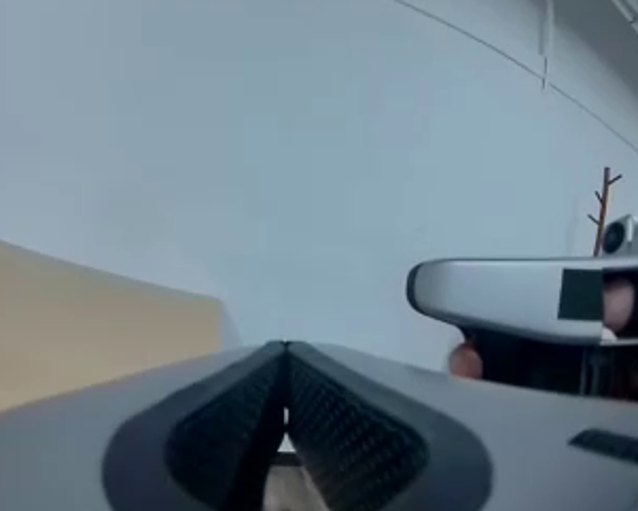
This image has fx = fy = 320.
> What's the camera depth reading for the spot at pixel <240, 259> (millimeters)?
1162
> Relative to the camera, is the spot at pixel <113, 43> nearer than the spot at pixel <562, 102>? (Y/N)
Y.
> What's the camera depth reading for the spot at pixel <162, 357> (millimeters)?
691
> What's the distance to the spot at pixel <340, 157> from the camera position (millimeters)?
1187
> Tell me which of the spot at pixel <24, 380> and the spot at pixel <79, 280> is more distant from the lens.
spot at pixel <79, 280>
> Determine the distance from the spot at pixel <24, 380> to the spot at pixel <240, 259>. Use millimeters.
801
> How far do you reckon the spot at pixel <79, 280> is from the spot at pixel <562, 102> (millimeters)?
2491
